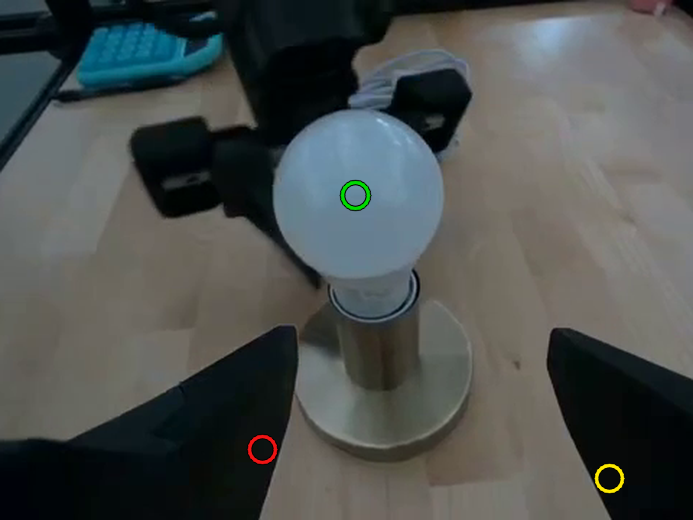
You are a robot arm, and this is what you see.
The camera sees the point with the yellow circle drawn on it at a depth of 82mm.
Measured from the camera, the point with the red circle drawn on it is 82mm away.
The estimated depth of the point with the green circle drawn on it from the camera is 143mm.
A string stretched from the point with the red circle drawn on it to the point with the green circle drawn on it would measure 82mm.
